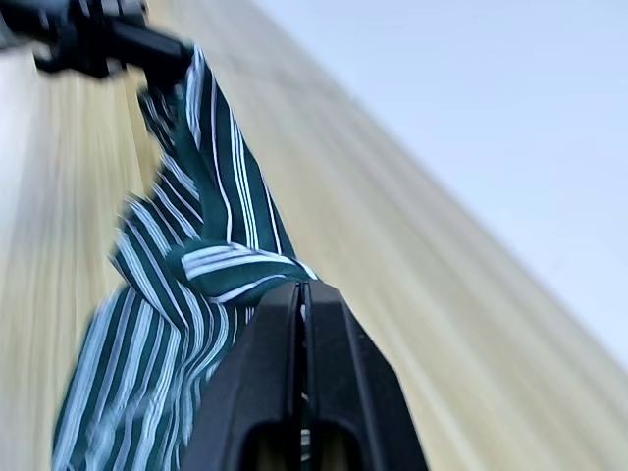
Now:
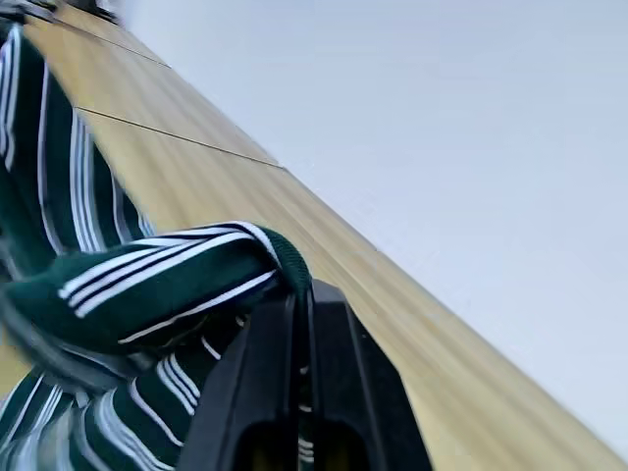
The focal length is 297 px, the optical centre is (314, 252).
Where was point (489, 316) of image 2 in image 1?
[577, 277]
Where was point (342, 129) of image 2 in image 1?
[426, 57]
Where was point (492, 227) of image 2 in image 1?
[600, 177]
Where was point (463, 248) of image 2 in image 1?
[559, 201]
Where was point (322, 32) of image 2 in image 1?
out of view
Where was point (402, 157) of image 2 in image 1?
[497, 90]
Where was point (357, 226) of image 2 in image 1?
[433, 172]
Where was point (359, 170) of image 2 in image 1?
[442, 107]
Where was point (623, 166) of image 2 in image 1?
out of view
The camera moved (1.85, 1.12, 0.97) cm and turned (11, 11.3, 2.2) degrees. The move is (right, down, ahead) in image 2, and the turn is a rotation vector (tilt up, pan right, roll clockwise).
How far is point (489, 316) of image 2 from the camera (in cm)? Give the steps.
Same point in image 1: (577, 277)
Lens distortion: small
Without the rotation = (577, 277) rotated by (-11, -11.3, -2.2) degrees = (494, 321)
Disparity in x = 494 - 489 = 5 px, too small to triangulate
Depth ~ 56.0 cm
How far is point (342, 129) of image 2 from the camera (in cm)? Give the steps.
Same point in image 1: (426, 57)
Lens distortion: small
Without the rotation = (426, 57) rotated by (-11, -11.3, -2.2) degrees = (350, 135)
Disparity in x = 350 - 342 = 8 px, too small to triangulate
Depth ~ 73.9 cm
